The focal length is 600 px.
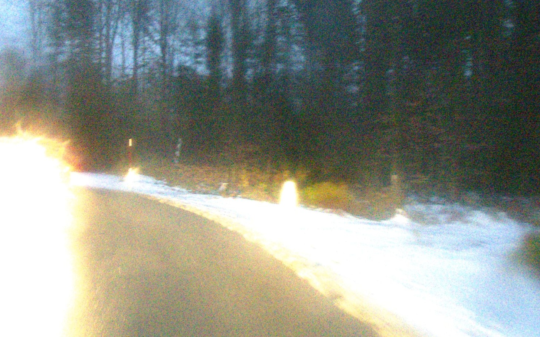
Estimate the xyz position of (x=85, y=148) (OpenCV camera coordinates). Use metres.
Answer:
(-13.33, -1.37, 42.78)

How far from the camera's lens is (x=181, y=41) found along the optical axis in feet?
195

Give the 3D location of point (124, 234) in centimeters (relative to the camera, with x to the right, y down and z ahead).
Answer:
(-297, 130, 1217)

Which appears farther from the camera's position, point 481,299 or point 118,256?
point 118,256

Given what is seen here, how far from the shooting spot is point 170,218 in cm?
1517

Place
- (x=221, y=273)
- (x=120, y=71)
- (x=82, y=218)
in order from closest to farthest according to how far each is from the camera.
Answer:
(x=221, y=273), (x=82, y=218), (x=120, y=71)

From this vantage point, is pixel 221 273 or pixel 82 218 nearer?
pixel 221 273

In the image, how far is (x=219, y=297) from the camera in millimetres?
6954

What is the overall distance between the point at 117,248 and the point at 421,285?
17.1 feet

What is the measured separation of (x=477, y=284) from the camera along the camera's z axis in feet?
31.1

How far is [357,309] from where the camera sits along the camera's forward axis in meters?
6.06

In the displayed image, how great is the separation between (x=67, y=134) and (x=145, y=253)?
3656 centimetres

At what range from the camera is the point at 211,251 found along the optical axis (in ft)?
33.0

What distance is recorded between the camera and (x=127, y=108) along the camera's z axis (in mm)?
52513

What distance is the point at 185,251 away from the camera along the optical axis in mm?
9906

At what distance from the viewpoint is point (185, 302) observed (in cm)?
679

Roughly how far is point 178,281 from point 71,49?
41.2 metres

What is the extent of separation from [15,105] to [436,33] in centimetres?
3840

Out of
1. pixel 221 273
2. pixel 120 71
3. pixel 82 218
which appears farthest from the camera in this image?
pixel 120 71

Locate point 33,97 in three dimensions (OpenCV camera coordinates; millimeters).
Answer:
(-22071, -6323, 55030)

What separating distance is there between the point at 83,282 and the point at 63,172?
21600mm

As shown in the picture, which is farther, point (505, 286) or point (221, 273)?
point (505, 286)

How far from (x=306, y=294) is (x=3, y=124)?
172 ft
